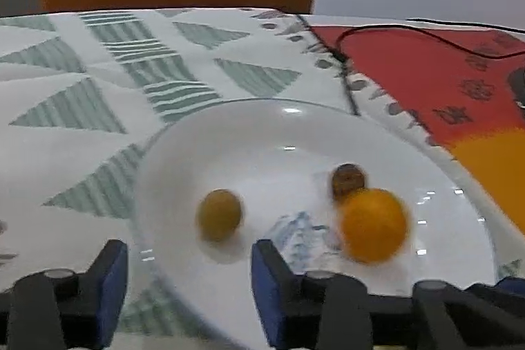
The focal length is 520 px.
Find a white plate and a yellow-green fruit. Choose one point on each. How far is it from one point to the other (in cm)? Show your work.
White plate: pixel (275, 153), depth ≈ 32.8 cm
Yellow-green fruit: pixel (222, 209), depth ≈ 26.9 cm
Difference across the image ≈ 4.6 cm
Depth difference = 32.8 - 26.9 = 5.9 cm
Straight-line distance = √(difference across the image² + depth difference²) = √(4.6² + 5.9²) = 7.5 cm
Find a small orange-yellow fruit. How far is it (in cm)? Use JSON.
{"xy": [371, 216], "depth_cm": 26.5}
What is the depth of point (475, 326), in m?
0.08
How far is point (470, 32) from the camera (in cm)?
69.5
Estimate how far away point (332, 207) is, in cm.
31.1
